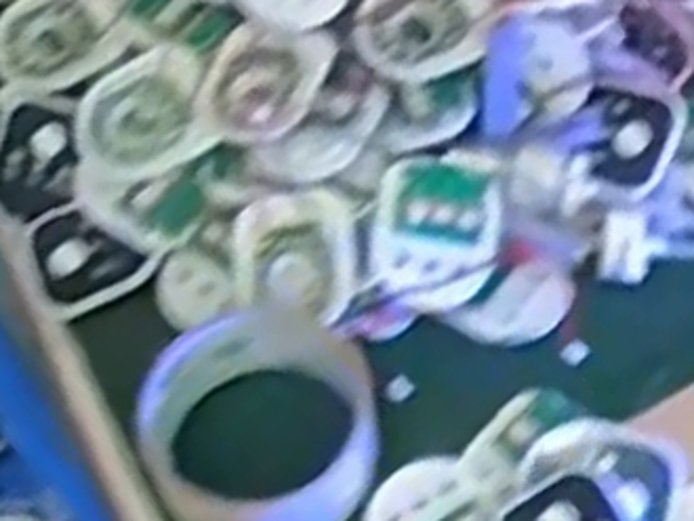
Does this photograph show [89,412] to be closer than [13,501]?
Yes

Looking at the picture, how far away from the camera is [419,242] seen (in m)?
0.585

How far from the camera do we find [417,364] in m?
0.591

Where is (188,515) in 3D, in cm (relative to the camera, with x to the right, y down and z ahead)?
(-5.6, 9.2, 54.1)

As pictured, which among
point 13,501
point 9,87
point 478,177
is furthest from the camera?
point 13,501

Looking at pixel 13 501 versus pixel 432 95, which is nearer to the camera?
pixel 432 95

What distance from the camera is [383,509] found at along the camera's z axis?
21.81 inches

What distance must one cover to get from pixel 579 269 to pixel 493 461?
0.090m

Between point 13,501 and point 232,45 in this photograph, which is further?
point 13,501

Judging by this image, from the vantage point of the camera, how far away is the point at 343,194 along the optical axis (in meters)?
0.600

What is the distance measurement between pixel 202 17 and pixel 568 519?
0.895 feet

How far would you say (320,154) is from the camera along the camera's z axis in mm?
601

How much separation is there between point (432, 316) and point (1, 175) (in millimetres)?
208

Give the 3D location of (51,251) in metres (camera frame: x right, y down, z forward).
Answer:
(-0.126, -0.005, 0.641)

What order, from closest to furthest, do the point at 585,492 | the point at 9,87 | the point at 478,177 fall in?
1. the point at 585,492
2. the point at 478,177
3. the point at 9,87

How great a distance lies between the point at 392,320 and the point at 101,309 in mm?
123

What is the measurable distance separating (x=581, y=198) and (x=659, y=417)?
0.097 m

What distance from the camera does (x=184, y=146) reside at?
62.5 cm

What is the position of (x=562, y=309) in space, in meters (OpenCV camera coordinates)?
(0.088, 0.020, 0.591)

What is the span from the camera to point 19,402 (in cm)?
92.8

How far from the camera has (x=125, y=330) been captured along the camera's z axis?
0.617 m

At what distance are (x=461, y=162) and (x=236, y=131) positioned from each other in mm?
93

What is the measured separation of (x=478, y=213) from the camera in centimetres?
58.4
